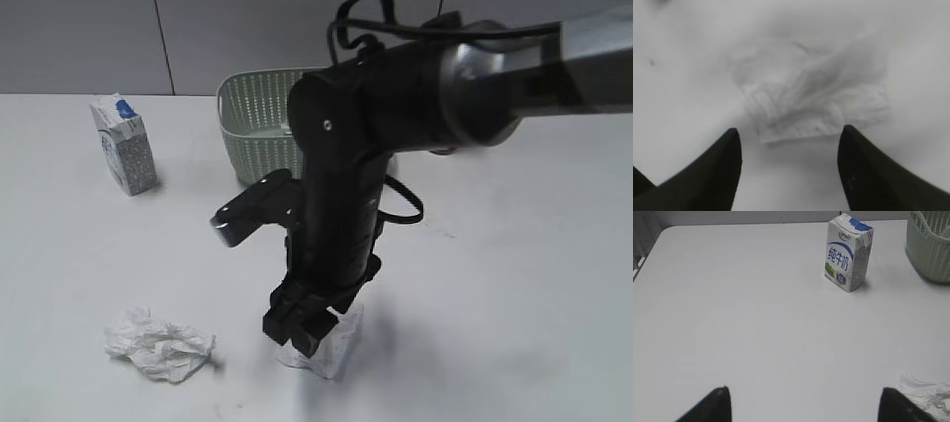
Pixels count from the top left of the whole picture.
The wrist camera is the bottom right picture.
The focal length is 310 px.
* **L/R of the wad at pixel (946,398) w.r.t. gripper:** right
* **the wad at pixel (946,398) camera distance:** 366 millimeters
